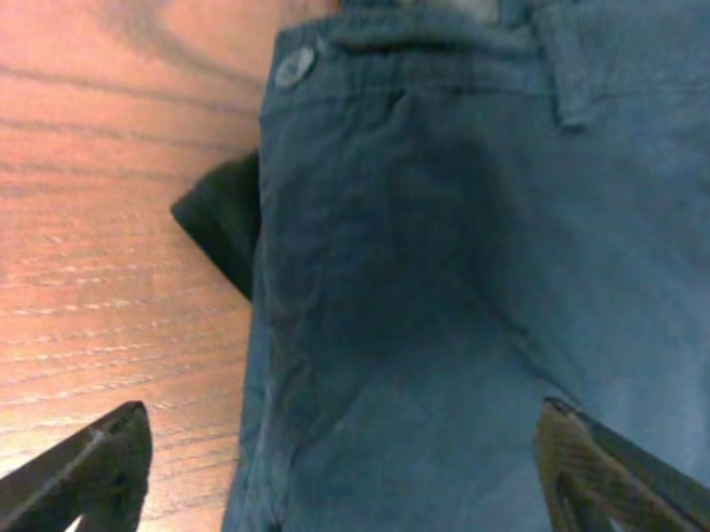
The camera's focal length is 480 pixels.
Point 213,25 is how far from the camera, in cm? ~21.5 centimetres
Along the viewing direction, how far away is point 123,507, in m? ~0.084 metres
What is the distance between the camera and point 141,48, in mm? ~204 millimetres
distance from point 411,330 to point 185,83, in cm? ~14.6 centimetres
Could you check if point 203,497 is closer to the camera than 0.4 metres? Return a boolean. True
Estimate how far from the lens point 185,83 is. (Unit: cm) ~20.8 centimetres
